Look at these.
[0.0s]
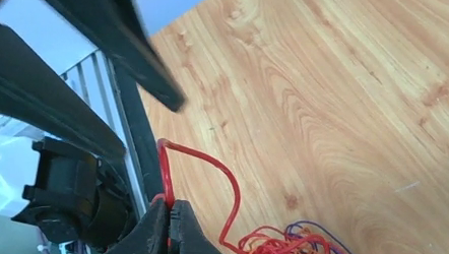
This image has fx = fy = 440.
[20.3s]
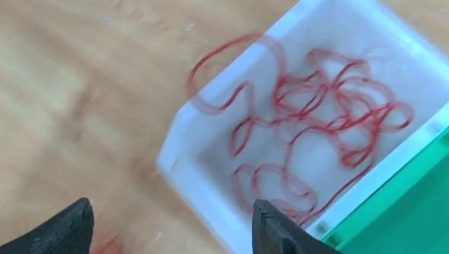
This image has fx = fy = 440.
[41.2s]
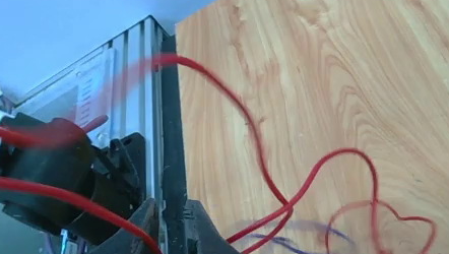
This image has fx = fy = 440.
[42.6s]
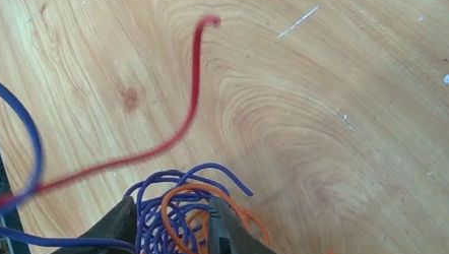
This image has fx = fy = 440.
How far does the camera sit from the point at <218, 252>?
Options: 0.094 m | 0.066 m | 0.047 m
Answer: 0.094 m
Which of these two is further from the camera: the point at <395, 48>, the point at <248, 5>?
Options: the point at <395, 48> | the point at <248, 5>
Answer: the point at <248, 5>
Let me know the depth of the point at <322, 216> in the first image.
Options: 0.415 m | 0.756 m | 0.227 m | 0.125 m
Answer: 0.415 m
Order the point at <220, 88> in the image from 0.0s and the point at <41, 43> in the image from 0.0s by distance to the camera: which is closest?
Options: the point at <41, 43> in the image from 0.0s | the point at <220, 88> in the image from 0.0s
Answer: the point at <220, 88> in the image from 0.0s
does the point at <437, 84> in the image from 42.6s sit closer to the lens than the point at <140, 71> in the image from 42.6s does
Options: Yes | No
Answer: Yes
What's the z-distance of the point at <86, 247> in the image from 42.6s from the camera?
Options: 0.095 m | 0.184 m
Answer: 0.095 m
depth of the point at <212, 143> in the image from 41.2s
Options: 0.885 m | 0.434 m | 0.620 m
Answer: 0.434 m
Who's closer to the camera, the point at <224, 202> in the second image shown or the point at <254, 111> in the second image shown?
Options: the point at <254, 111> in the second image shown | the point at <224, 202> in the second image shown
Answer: the point at <224, 202> in the second image shown
